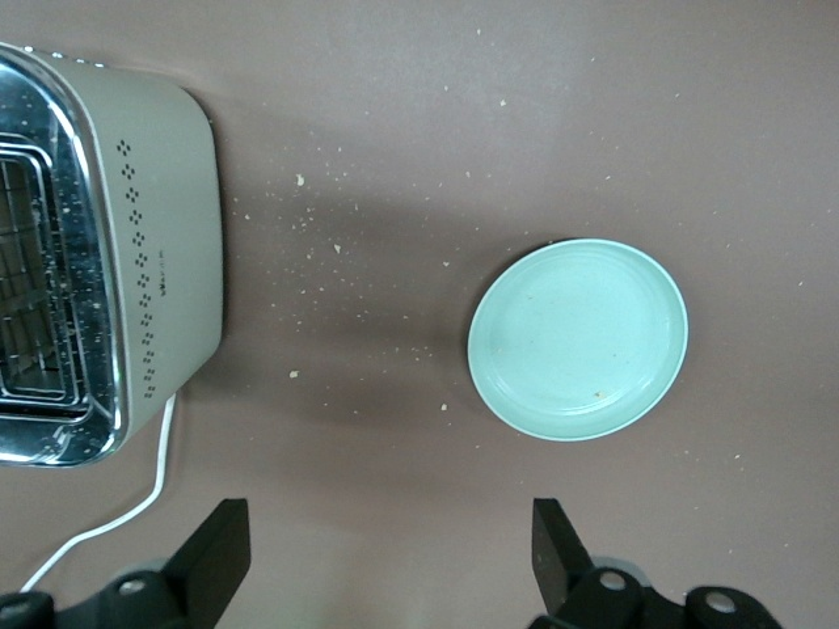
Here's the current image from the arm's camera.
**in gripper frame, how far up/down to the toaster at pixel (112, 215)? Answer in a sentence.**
The TCP, moving up or down in the tool frame to center on the toaster at pixel (112, 215), needs to go 11 cm up.

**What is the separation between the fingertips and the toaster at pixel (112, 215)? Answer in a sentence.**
The fingertips are 23 cm from the toaster at pixel (112, 215).

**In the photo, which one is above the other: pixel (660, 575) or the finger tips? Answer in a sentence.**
The finger tips appear above pixel (660, 575) in the photo.

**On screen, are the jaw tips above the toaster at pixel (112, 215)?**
No.

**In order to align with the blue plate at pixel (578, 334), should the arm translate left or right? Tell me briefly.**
Right!

